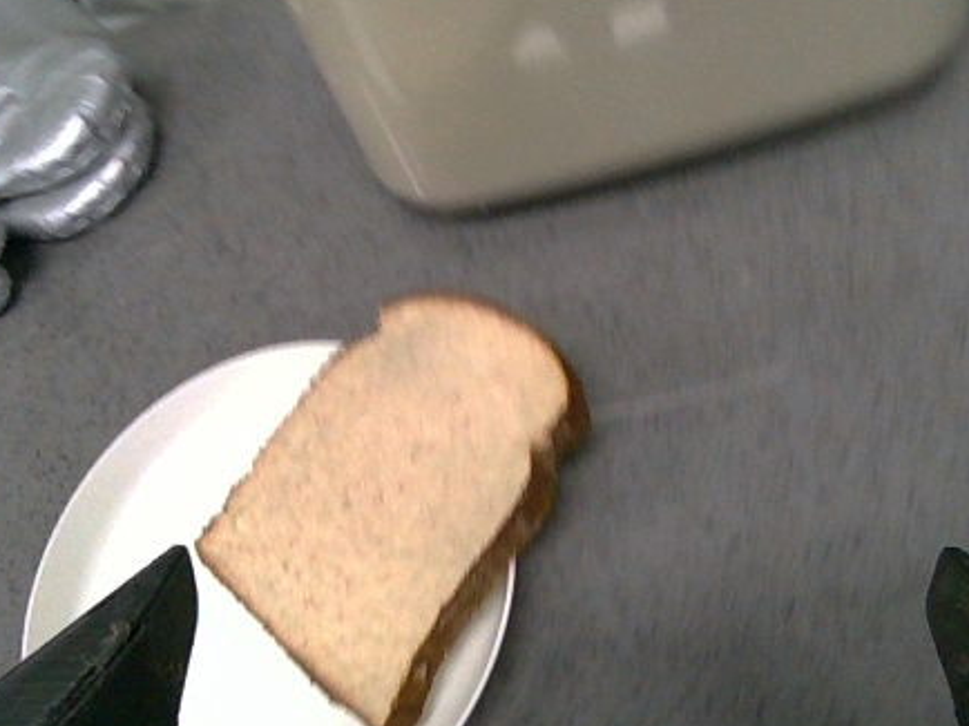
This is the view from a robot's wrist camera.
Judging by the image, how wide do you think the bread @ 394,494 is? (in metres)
around 0.133 m

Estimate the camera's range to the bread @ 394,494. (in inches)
around 11.7 in

